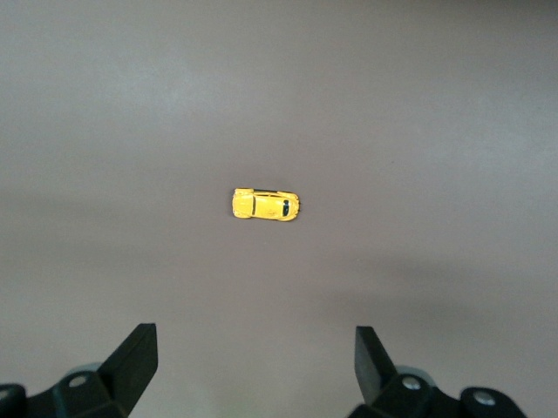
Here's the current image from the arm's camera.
Euclidean distance to the yellow beetle car from fingertips (mm) = 364
